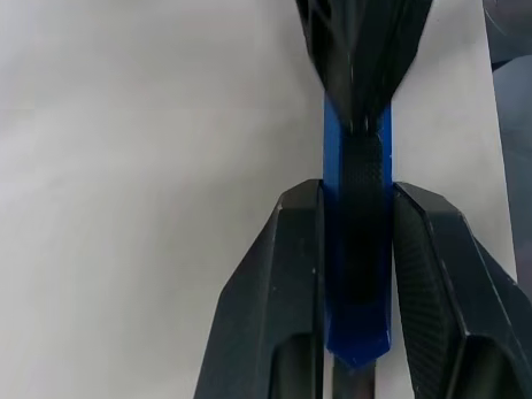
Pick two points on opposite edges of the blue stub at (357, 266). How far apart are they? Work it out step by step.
Real span ~ 4.6 cm
Opposite edges: (357, 136), (357, 367)
Span in the image = 367 - 136 = 231 px
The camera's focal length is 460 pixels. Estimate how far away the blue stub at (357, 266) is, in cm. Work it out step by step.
Distance from the camera = focal length * real span / span in the image = 460 * 4.6 / 231 = 9.2 cm
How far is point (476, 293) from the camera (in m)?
0.063
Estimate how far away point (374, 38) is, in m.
0.075
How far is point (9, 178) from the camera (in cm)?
10.5
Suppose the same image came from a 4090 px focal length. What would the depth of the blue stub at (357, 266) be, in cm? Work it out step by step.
Distance from the camera = focal length * real span / span in the image = 4090 * 4.6 / 231 = 81.4 cm
